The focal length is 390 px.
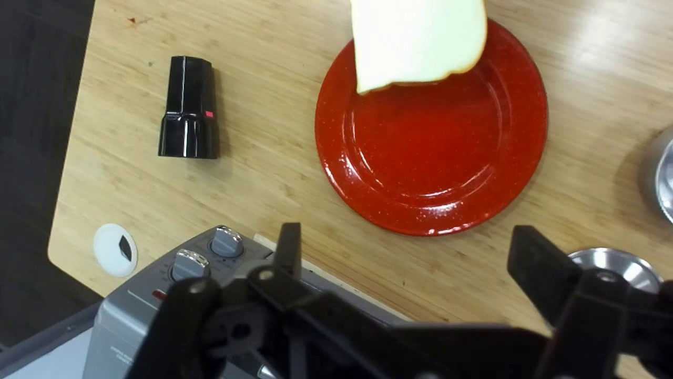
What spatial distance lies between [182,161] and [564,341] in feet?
1.905

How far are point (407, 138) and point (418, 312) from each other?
225mm

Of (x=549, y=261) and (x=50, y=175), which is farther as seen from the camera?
(x=50, y=175)

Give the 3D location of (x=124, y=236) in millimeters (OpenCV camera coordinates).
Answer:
(-357, 76, 649)

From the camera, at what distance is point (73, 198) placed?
0.671 meters

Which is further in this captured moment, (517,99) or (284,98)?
(284,98)

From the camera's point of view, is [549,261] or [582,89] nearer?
[549,261]

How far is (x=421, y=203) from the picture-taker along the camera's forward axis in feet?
1.521

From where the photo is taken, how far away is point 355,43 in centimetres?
41.4

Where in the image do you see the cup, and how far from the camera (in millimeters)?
(188,107), 497 millimeters

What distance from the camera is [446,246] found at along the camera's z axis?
18.68 inches

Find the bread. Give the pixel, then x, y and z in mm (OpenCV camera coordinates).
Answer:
(415, 37), at (79, -155, 388)

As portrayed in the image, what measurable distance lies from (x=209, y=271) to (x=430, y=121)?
29.7cm

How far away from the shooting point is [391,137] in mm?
469

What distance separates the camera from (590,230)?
16.62 inches

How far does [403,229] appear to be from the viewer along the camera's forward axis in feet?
1.514

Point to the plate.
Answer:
(431, 148)

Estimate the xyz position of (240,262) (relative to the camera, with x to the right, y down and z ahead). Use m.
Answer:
(-0.107, 0.079, 0.430)

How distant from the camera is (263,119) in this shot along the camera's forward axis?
528 mm

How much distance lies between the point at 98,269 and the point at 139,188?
0.187 meters
